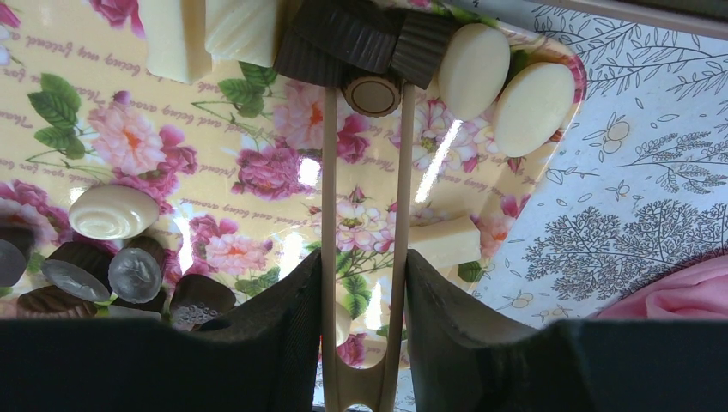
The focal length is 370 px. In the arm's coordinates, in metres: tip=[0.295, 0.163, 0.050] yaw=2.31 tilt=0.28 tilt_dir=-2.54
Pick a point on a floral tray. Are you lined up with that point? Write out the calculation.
Floral tray: at (210, 143)
Going straight down, the gripper lands at: (363, 200)
Offset right in the picture ≈ -0.067 m
Offset up in the picture ≈ 0.033 m
Picture right, in the arm's axes = (cos(yaw), sin(yaw)) = (cos(2.31), sin(2.31)) = (-0.674, 0.739)
Picture up, in the arm's axes = (-sin(yaw), cos(yaw)) = (-0.739, -0.674)
Move = offset right × picture right + offset up × picture up = -0.067 × (-0.674, 0.739) + 0.033 × (-0.739, -0.674) = (0.021, -0.072) m
Target = tip + move = (0.295, 0.163) + (0.021, -0.072) = (0.316, 0.091) m
Length of the move = √(0.021² + (-0.072)²) = 0.075 m
Lined up (within 0.02 m)? 0.075 ≥ 0.02, so no
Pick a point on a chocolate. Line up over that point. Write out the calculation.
Chocolate: at (74, 268)
Going straight down, the gripper lands at: (363, 200)
Offset right in the picture ≈ -0.143 m
Offset up in the picture ≈ -0.023 m
Picture right, in the arm's axes = (cos(yaw), sin(yaw)) = (cos(2.31), sin(2.31)) = (-0.674, 0.739)
Picture up, in the arm's axes = (-sin(yaw), cos(yaw)) = (-0.739, -0.674)
Move = offset right × picture right + offset up × picture up = -0.143 × (-0.674, 0.739) + (-0.023) × (-0.739, -0.674) = (0.113, -0.090) m
Target = tip + move = (0.295, 0.163) + (0.113, -0.090) = (0.408, 0.073) m
Length of the move = √(0.113² + (-0.090)²) = 0.144 m
Lined up before moving (within 0.02 m)? 0.144 ≥ 0.02, so no
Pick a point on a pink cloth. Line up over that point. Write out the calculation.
Pink cloth: at (688, 295)
Going straight down, the gripper lands at: (363, 200)
Offset right in the picture ≈ 0.193 m
Offset up in the picture ≈ -0.069 m
Picture right, in the arm's axes = (cos(yaw), sin(yaw)) = (cos(2.31), sin(2.31)) = (-0.674, 0.739)
Picture up, in the arm's axes = (-sin(yaw), cos(yaw)) = (-0.739, -0.674)
Move = offset right × picture right + offset up × picture up = 0.193 × (-0.674, 0.739) + (-0.069) × (-0.739, -0.674) = (-0.079, 0.189) m
Target = tip + move = (0.295, 0.163) + (-0.079, 0.189) = (0.216, 0.352) m
Length of the move = √((-0.079)² + 0.189²) = 0.205 m
Lined up before moving (within 0.02 m)? 0.205 ≥ 0.02, so no
